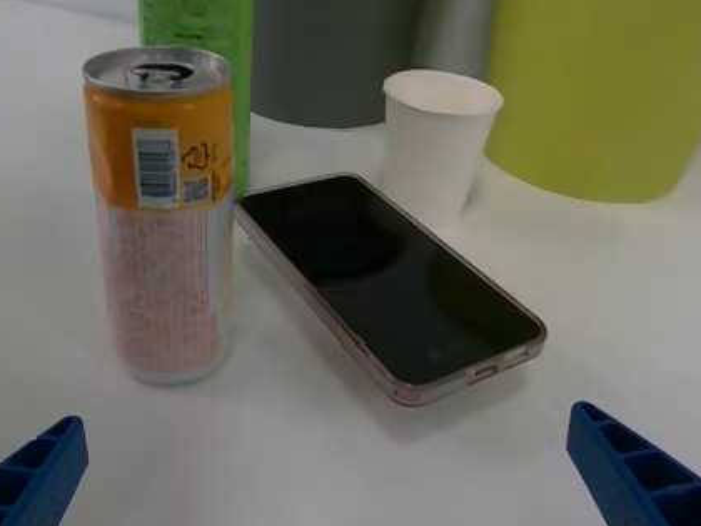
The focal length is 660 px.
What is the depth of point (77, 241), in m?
0.37
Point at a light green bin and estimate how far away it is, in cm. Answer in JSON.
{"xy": [613, 4], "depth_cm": 39.7}
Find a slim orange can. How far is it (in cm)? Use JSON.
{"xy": [159, 211], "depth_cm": 23.3}
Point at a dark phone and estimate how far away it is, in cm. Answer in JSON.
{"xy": [384, 279], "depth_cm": 29.8}
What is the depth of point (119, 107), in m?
0.21
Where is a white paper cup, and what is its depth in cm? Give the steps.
Pixel: (438, 144)
Edge pixels: (384, 131), (480, 165)
Apparent size = sqrt((480 - 384)**2 + (165 - 131)**2) = 102 px
Physical size ~ 6.3 cm
Distance = focal length * physical size / apparent size = 660 * 6.3 / 102 = 40.8 cm
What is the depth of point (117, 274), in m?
0.25
